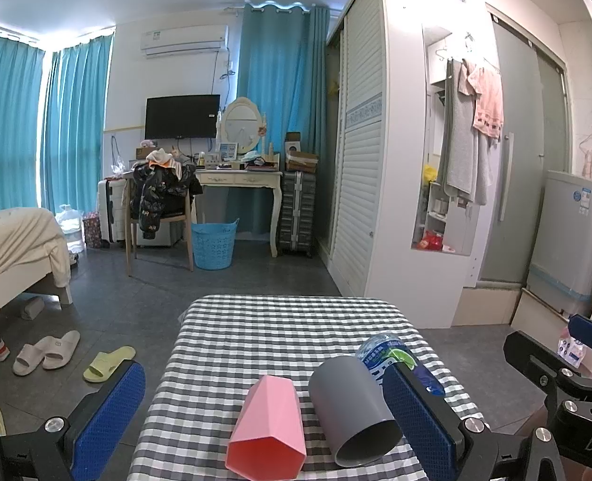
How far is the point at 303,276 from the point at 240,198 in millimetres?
1070

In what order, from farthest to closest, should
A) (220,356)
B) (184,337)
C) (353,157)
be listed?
(353,157) > (184,337) > (220,356)

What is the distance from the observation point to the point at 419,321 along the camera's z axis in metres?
1.464

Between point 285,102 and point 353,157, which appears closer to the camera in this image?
point 353,157

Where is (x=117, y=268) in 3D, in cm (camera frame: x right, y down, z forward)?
(-135.3, 18.1, 191.2)

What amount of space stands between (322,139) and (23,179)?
3.343 metres

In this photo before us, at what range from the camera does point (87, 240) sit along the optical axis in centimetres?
233.9

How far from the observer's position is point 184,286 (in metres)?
1.741

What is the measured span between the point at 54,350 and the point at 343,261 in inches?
65.80

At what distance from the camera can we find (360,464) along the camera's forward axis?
0.700 feet

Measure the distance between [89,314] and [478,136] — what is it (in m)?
2.210

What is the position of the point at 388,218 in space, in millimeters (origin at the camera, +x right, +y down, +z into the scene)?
(425, -110, 1290)

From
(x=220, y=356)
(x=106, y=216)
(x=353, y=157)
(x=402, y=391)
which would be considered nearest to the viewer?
(x=402, y=391)

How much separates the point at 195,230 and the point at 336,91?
1.800 meters

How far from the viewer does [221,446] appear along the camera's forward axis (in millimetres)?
221

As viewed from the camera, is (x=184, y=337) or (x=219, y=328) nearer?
(x=184, y=337)

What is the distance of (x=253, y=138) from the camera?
2577mm

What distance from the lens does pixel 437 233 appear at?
1365mm

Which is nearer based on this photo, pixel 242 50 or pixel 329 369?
pixel 329 369

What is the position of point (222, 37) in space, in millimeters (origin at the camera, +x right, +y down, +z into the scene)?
(-632, -2026, 2266)

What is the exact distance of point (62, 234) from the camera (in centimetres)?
124.4

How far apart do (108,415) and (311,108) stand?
2886 millimetres

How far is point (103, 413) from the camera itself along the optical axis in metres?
0.061
